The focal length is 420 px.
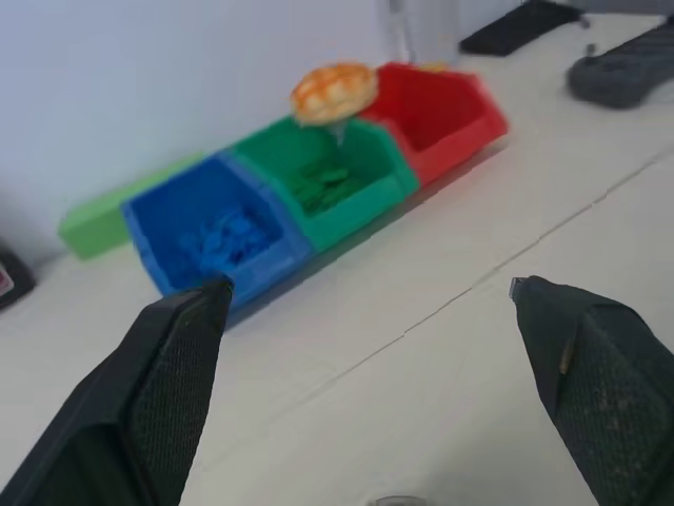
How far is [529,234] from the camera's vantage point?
0.344m

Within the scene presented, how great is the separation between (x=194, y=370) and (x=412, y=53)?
26.32 inches

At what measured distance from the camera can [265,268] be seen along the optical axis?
1.133 ft

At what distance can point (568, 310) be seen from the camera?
0.075 m

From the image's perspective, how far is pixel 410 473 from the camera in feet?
0.751

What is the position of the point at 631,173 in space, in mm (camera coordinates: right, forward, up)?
(263, 367, 73)

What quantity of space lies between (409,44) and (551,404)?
0.656m

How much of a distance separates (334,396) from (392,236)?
16.3cm

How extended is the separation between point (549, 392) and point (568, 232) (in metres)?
0.293

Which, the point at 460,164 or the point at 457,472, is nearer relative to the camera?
the point at 457,472

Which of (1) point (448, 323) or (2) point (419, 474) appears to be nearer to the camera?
(2) point (419, 474)

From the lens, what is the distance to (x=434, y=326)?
0.990ft

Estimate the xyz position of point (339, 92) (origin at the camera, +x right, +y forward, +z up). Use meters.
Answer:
(0.003, 0.424, 0.167)

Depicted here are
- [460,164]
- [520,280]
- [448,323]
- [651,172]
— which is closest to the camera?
[520,280]

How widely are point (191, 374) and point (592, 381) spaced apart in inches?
2.74

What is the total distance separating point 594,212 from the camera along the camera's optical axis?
342mm

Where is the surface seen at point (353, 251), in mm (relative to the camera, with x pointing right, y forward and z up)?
(16, 386, 4)

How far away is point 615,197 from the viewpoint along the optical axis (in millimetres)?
348

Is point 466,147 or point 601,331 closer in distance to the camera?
point 601,331

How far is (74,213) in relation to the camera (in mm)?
527

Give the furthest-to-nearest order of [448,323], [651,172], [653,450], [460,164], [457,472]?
[460,164] → [651,172] → [448,323] → [457,472] → [653,450]

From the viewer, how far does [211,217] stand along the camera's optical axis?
454 millimetres

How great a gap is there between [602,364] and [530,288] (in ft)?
0.090
